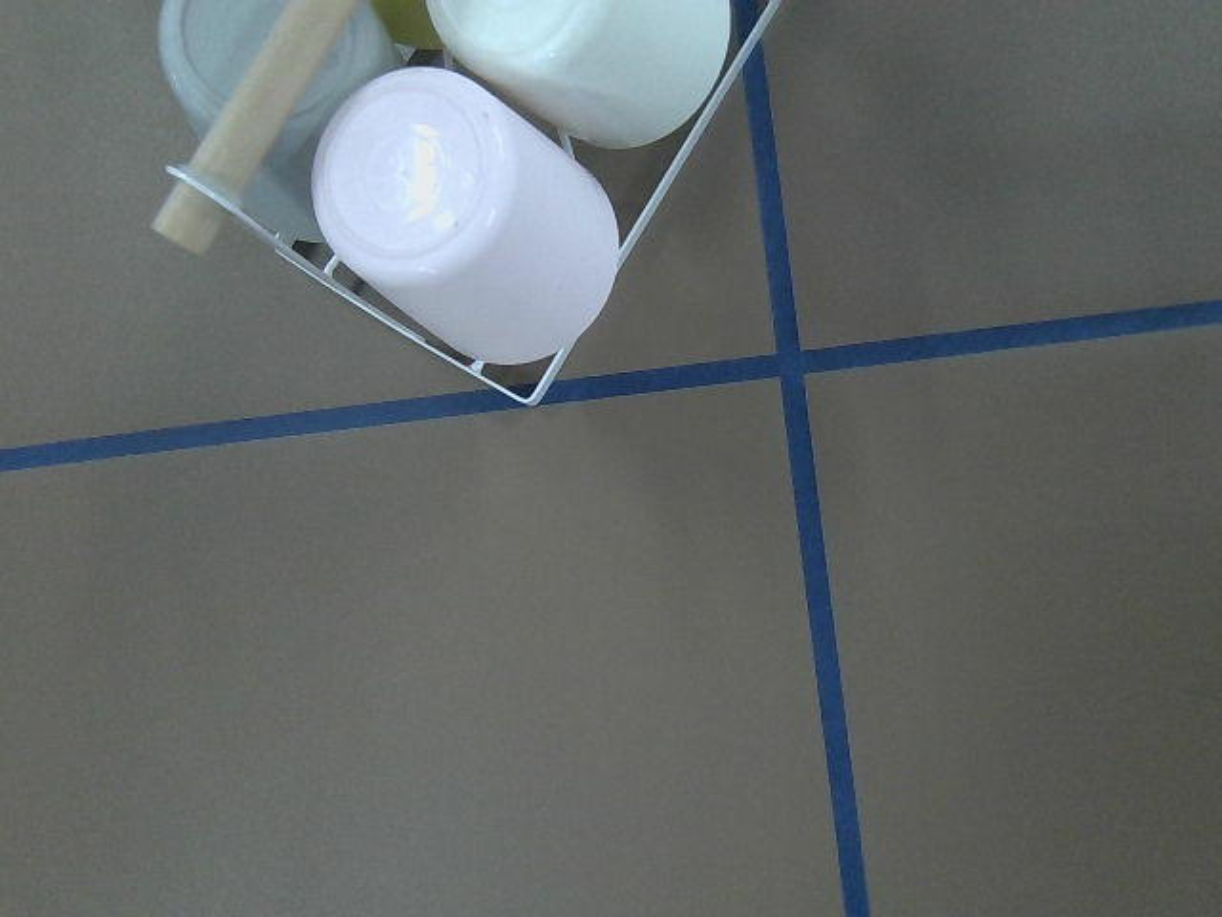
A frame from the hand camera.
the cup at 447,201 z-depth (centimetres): 23
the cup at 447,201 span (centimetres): 10
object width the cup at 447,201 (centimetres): 6
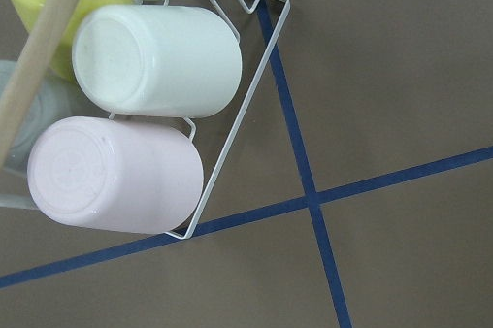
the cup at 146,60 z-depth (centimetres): 24
